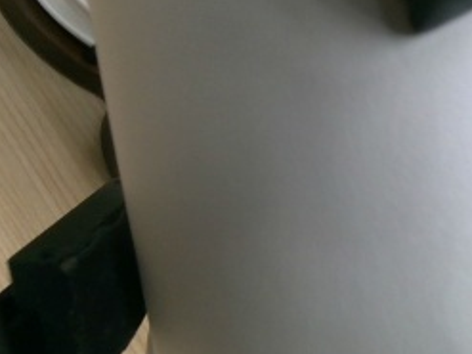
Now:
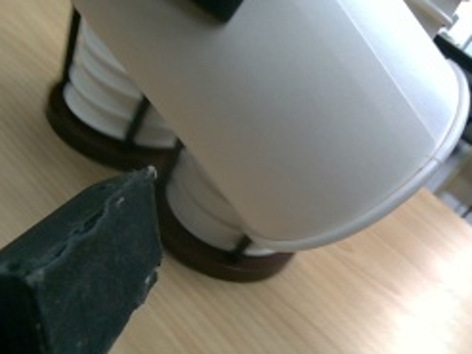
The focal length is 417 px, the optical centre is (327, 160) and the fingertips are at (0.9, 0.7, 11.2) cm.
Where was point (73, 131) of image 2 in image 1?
[23, 9]
